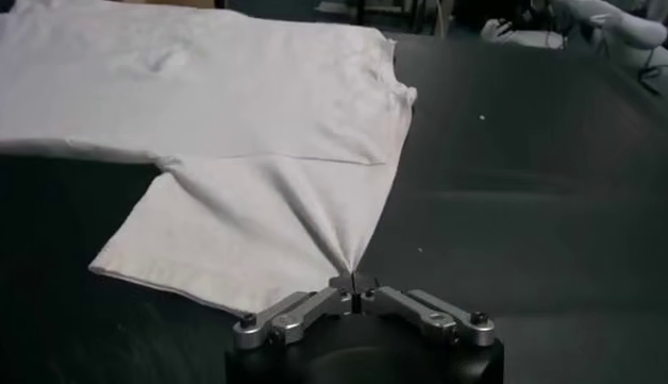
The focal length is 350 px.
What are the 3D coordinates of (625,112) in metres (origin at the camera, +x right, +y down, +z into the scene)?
(0.367, -0.100, 0.437)

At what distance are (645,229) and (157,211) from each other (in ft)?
1.318

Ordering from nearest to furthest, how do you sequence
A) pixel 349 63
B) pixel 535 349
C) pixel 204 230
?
pixel 535 349
pixel 204 230
pixel 349 63

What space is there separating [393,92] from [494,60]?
221mm

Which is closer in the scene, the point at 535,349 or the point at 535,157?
the point at 535,349

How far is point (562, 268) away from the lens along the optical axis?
10.15 inches

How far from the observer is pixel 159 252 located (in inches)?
9.89

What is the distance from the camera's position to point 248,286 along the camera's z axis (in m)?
0.235

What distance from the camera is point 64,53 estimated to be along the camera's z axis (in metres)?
0.471

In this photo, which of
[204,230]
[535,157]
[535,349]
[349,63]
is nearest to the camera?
[535,349]

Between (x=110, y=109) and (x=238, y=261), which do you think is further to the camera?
(x=110, y=109)

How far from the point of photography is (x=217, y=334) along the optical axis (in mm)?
213

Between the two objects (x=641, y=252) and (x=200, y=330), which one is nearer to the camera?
(x=200, y=330)

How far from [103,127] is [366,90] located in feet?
0.943

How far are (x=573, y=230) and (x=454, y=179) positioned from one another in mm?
104

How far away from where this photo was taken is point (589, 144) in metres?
0.382

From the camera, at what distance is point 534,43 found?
7.653 feet

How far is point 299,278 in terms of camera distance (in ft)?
0.841

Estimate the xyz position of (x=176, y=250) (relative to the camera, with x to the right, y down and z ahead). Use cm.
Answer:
(-11.5, 4.2, 25.3)

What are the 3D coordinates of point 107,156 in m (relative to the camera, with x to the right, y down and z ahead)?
(-0.214, -0.033, 0.330)

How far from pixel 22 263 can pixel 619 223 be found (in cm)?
46.5

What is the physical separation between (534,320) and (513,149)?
198mm

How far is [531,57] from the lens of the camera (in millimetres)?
551
